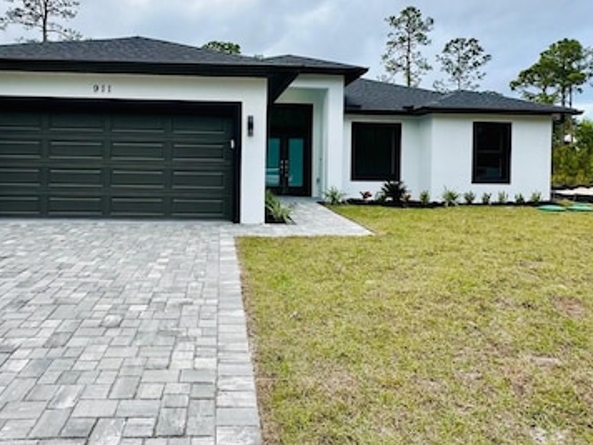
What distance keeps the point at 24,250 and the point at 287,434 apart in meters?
5.13

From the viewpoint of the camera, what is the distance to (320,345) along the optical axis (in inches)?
137

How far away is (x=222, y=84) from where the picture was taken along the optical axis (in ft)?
27.6

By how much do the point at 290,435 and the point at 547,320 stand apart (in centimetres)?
278

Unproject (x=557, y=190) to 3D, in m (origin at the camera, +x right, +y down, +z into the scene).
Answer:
(9.88, -1.34, 19.20)

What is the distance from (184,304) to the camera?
428cm

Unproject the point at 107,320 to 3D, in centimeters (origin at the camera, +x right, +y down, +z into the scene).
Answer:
(-155, 79, 377)

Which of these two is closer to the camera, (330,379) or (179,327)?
(330,379)

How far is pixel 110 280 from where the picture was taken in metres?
4.86

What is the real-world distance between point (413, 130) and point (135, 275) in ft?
35.9

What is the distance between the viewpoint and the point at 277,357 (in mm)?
3261

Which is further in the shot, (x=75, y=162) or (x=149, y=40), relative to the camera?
(x=149, y=40)

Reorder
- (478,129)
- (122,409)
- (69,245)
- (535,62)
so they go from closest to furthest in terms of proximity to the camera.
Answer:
(122,409) < (69,245) < (478,129) < (535,62)

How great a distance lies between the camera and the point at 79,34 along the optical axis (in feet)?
72.9

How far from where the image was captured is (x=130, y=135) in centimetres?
844

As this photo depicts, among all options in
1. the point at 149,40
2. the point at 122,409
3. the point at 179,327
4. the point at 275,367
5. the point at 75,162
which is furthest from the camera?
the point at 149,40

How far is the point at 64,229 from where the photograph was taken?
7.53 meters

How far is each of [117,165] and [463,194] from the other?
963 centimetres

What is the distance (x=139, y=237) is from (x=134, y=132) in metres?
2.41

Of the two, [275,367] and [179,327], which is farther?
[179,327]

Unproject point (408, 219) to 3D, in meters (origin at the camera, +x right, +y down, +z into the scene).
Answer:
(2.30, -0.12, 10.21)

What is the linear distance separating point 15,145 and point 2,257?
350cm

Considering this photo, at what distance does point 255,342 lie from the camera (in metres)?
3.50
